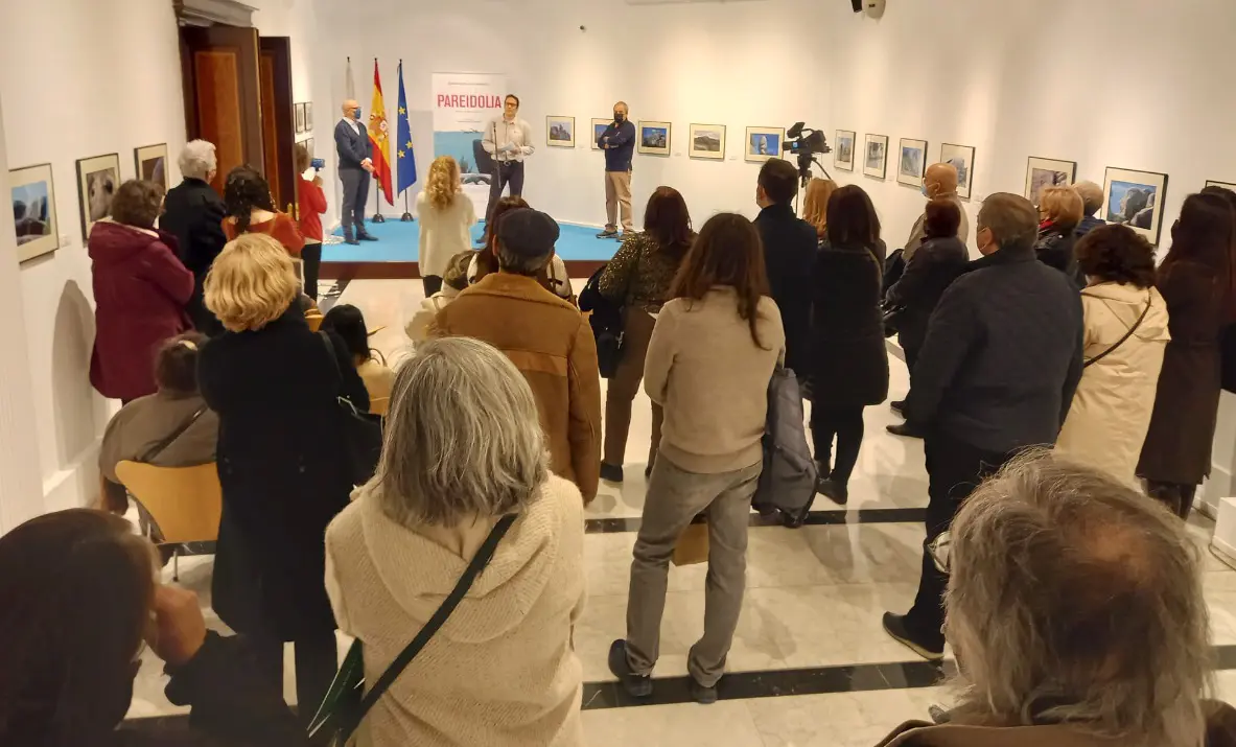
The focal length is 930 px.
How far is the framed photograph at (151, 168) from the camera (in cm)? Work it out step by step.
Edges: (158, 143), (161, 193)
Physical size ≈ 34.1 cm
Size in pixels = √((161 - 158)² + (193 - 143)²) = 50 px
Distance from the camera = focal length × physical size / size in pixels = 930 × 34.1 / 50 = 634.3 cm
